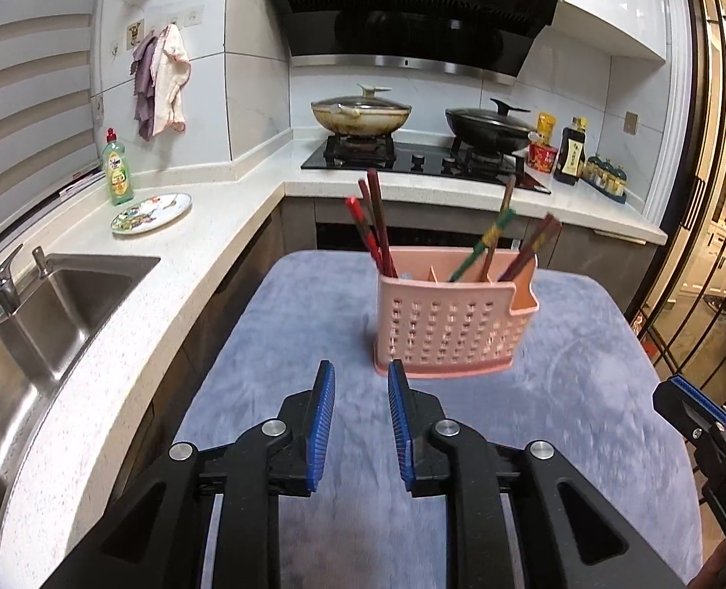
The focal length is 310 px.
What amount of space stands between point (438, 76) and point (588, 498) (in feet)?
4.413

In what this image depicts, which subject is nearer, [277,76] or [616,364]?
[616,364]

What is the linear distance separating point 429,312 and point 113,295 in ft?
1.477

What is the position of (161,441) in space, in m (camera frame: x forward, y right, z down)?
(0.302, -0.253, 0.188)

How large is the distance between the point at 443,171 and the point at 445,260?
62.1 cm

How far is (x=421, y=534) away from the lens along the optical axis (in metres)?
0.221

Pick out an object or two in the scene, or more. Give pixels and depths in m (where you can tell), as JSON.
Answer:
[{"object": "grey-blue cloth", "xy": [309, 323], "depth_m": 0.443}, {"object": "green chopstick", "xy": [481, 245]}]

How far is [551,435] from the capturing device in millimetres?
290

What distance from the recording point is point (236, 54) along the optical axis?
1.915 ft

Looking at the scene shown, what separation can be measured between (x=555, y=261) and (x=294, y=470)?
998 mm

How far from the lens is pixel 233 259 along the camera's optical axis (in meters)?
0.505

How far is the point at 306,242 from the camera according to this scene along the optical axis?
0.858 metres

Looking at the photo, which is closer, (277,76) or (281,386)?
(281,386)

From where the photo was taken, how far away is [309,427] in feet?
0.273

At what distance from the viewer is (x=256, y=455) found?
0.222 ft

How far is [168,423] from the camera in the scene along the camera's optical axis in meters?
0.325

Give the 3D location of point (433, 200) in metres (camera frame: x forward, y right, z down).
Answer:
(0.744, 0.178, -0.234)

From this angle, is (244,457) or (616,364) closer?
(244,457)
